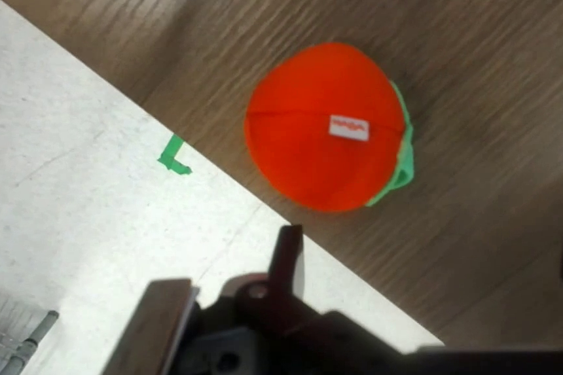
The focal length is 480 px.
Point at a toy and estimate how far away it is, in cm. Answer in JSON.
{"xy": [325, 130], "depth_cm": 13.5}
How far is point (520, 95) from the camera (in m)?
0.179
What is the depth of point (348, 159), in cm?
13.9
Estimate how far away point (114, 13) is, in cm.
16.6
